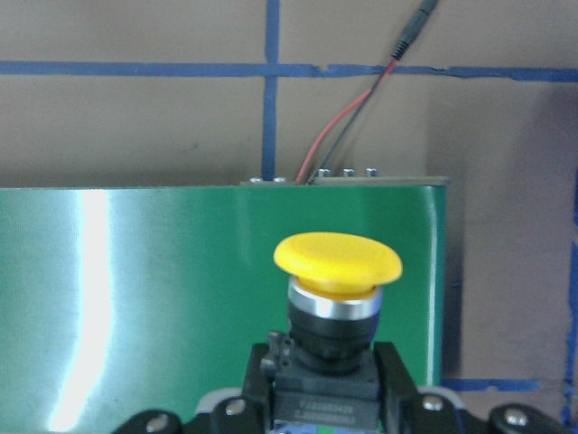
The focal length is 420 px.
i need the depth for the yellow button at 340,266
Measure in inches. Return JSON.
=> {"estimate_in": 5.4}
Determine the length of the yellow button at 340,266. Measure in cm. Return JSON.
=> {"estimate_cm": 4.5}
